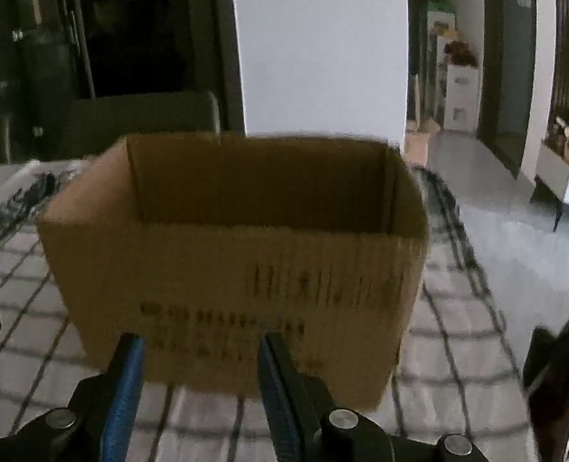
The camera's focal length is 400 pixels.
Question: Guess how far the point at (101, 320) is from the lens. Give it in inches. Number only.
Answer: 9.7

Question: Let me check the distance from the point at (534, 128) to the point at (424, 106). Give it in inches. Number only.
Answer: 55.7

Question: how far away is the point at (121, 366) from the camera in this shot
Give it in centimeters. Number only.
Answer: 9.3

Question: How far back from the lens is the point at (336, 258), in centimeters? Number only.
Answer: 19.3

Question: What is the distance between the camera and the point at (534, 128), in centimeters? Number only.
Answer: 212.8

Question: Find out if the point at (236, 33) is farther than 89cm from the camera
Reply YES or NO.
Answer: YES

